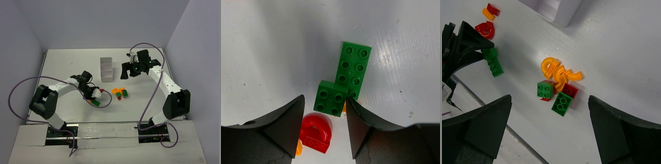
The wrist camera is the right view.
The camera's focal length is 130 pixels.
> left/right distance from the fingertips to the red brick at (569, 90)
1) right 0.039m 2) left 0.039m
1
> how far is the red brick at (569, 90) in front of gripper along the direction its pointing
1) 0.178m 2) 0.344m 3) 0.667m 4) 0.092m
4
